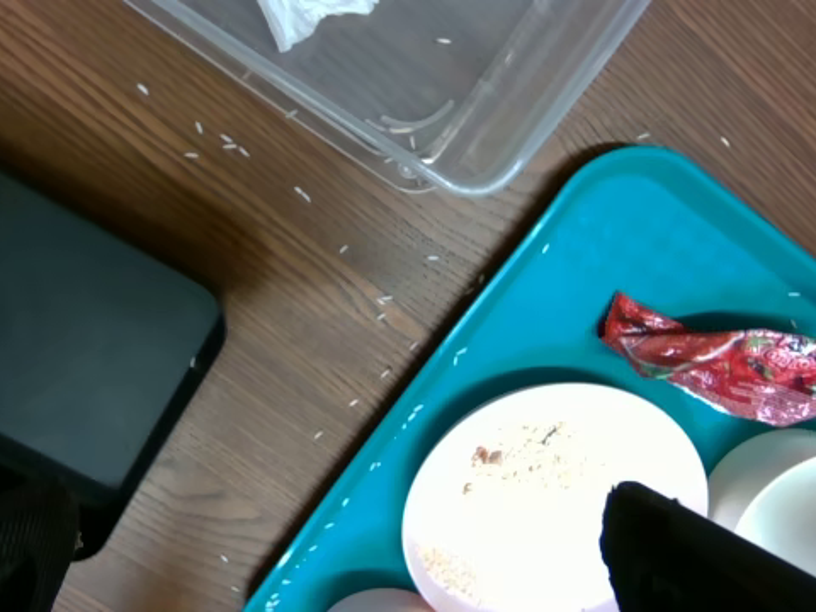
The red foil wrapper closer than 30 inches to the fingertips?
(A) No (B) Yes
(B)
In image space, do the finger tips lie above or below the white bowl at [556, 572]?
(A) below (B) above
(B)
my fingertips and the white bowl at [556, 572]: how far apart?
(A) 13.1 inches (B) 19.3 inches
(A)
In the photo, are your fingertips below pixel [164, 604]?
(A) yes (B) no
(B)
